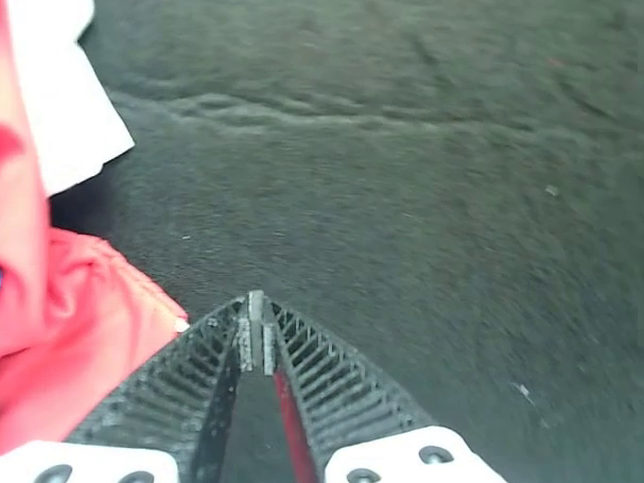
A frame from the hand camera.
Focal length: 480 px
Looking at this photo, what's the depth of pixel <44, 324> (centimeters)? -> About 15.3 cm.
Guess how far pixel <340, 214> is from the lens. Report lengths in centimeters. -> About 19.1 cm.
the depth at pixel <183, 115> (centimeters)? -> About 17.9 cm.
